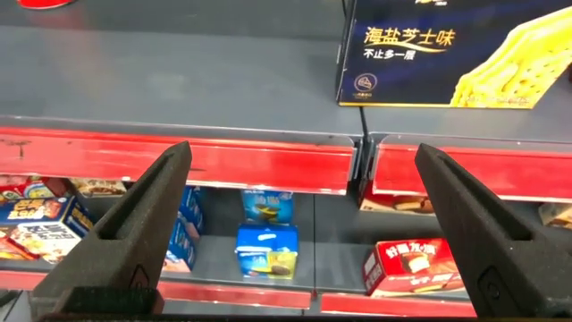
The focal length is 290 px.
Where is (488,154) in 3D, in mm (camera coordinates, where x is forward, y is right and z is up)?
(212, 149, 4)

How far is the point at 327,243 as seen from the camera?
0.596 m

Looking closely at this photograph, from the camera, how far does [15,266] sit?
1.818ft

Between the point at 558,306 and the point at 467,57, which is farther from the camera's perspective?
the point at 467,57

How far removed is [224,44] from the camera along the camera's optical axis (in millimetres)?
301

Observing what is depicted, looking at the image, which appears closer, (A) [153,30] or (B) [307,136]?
(B) [307,136]

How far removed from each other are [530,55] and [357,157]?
0.446 ft

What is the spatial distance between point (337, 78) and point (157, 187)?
0.611ft

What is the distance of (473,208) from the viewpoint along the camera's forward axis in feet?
0.282

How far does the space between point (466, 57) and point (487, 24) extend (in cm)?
2.4

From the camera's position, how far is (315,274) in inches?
22.05

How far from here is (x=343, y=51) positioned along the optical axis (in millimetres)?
212

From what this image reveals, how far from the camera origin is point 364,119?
0.765ft

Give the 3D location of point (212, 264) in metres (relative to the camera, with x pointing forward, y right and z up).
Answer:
(0.565, -0.140, -0.201)

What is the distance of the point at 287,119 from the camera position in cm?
23.1

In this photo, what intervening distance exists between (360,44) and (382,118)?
0.201 ft

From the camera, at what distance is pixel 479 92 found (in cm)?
22.5

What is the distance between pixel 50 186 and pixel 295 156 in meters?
0.601

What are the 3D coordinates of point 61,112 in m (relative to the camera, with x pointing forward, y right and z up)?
(0.234, -0.180, 0.039)

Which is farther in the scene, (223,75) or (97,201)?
(97,201)

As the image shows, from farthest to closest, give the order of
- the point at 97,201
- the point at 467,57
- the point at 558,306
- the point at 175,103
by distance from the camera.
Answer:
the point at 97,201 → the point at 175,103 → the point at 467,57 → the point at 558,306

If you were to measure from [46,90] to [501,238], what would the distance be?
32.8cm

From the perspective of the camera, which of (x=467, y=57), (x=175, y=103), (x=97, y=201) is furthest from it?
(x=97, y=201)
